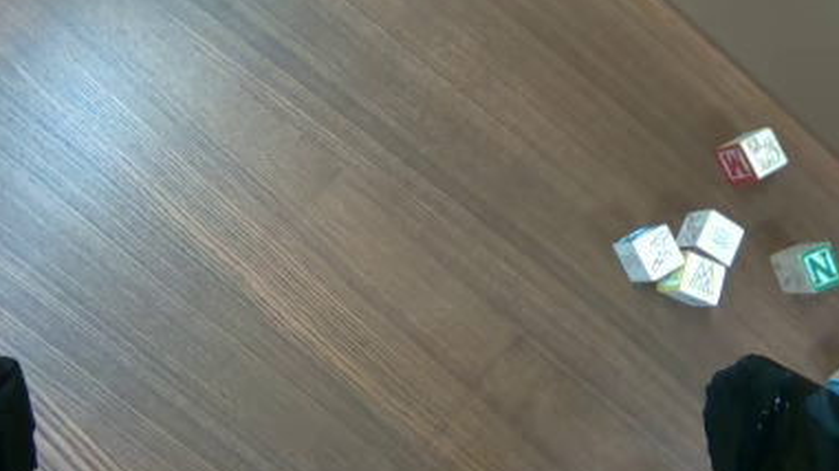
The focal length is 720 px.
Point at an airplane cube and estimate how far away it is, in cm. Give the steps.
Location: (712, 232)
Endpoints: (683, 222), (738, 245)
Size in the image = √((738 - 683)² + (245 - 222)²) = 60 px
Actual size ≈ 4.1 cm
Depth = focal length × actual size / size in the image = 720 × 4.1 / 60 = 49.2 cm
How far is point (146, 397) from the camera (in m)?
0.43
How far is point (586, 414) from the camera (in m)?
0.48
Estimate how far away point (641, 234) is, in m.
0.49
